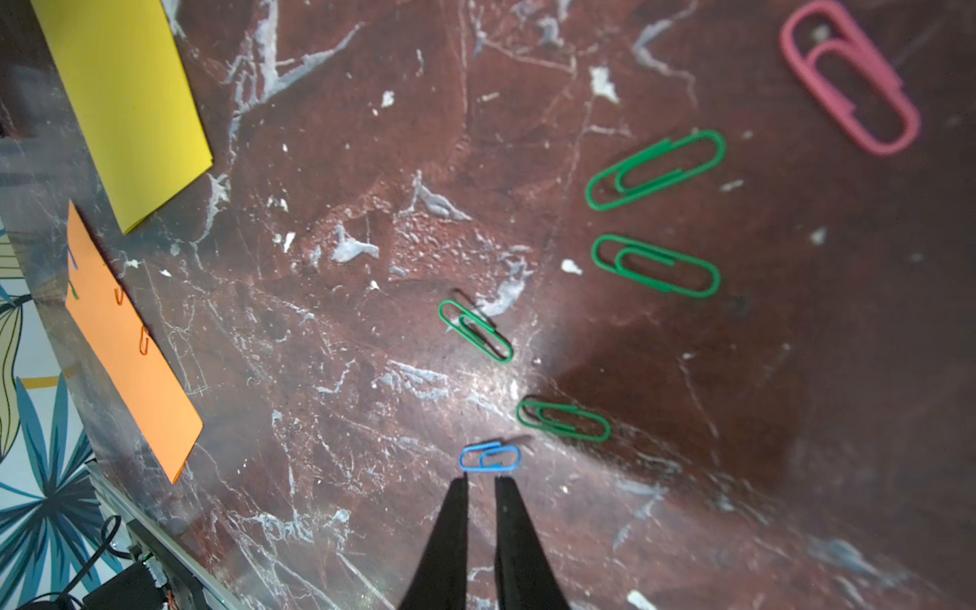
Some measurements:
Prompt: If a sheet slid horizontally across the camera's lens and covered the blue clip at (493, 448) before the orange document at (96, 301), which side did it come in from, right or left? Format: JSON
Response: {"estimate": "right"}

Prompt: If you tore the picture into two strips with a vertical tear separating the orange document from the blue clip, which strip would the orange document be on, the right or left strip? Format: JSON
Response: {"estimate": "left"}

Prompt: If the blue clip were picked up and set down right beside the orange document, would it have moved mostly away from the camera or toward the camera? Format: JSON
Response: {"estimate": "away from the camera"}

Prompt: If this photo were converted to a disparity image with closer points shown lighter, which would be darker, the blue clip or the orange document? Format: JSON
Response: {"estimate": "the orange document"}

